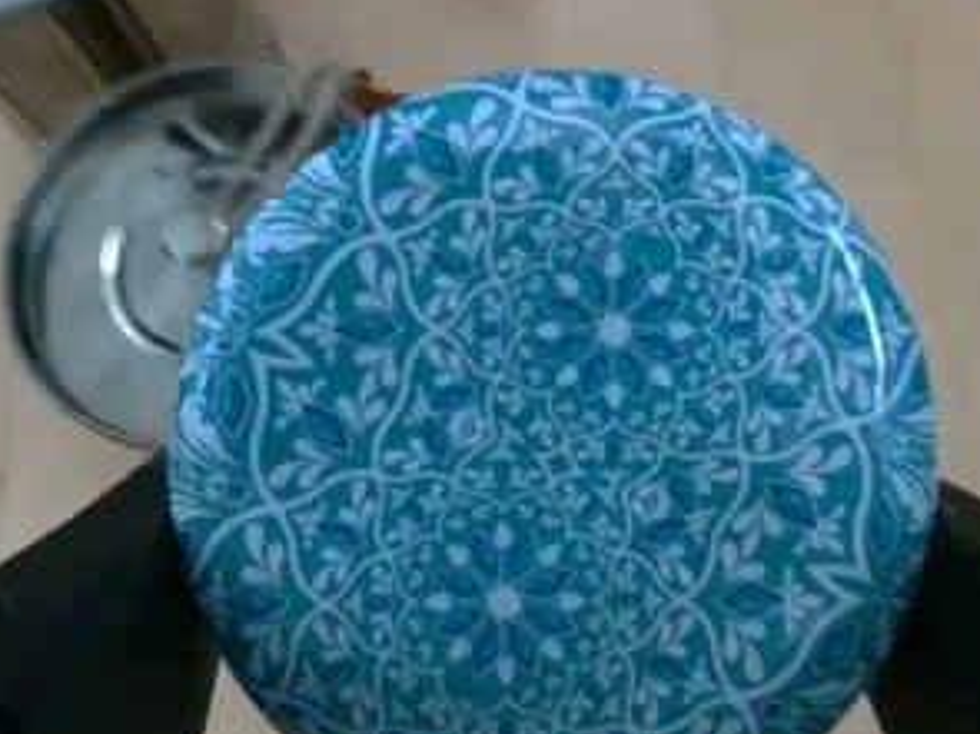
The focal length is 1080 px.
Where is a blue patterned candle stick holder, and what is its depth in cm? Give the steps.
Pixel: (553, 486)
Opposite edges: (195, 340), (914, 579)
Span in pixels = √((914 − 195)² + (579 − 340)²) = 758 px
Physical span ≈ 5.7 cm
Distance = focal length × physical span / span in pixels = 1080 × 5.7 / 758 = 8.1 cm
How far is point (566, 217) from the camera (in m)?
0.081
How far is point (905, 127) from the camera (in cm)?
27.9
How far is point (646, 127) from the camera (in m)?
0.081
